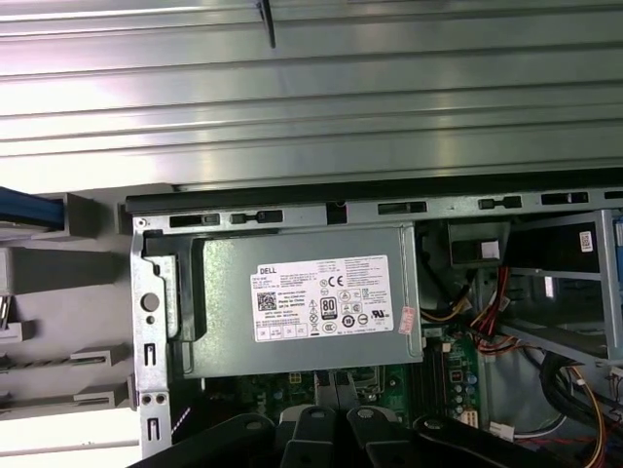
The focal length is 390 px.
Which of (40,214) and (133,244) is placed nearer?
(133,244)

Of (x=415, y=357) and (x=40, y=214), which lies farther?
(x=40, y=214)

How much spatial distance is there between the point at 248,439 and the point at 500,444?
0.211ft

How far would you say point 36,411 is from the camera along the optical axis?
351 mm

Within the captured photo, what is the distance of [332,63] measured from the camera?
38.3 centimetres

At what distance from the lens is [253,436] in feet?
0.328

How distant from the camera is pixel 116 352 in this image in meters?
0.347

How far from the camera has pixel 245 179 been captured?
0.377 m

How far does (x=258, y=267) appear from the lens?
0.705 feet

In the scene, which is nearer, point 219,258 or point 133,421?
point 219,258

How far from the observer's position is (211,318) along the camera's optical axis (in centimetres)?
21.3

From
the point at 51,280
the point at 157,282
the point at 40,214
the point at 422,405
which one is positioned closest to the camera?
the point at 157,282

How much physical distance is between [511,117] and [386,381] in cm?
28.8

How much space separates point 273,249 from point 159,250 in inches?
2.38

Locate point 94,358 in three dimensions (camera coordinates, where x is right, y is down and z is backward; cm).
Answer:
(-19.5, 10.7, -34.2)

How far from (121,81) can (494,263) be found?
374mm

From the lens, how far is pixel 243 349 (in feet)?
0.700

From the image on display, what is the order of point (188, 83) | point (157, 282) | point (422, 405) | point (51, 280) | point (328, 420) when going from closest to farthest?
point (328, 420)
point (157, 282)
point (51, 280)
point (422, 405)
point (188, 83)

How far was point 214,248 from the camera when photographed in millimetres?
214

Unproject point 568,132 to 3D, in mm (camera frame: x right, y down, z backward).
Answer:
(260, -109, -387)

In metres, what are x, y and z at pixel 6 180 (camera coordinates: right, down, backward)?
(-0.298, -0.057, -0.371)

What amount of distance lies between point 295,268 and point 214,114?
23.1 cm

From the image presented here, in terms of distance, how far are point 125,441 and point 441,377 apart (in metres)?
0.304
